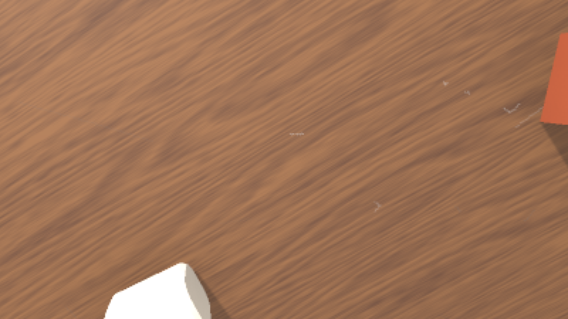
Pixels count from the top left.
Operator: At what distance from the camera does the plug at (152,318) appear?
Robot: Approximately 15.2 cm
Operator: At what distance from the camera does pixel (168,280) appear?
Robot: Approximately 16.1 cm
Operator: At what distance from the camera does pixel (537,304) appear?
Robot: Approximately 21.6 cm
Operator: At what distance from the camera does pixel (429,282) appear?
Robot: Approximately 20.4 cm
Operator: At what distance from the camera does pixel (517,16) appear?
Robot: Approximately 18.8 cm
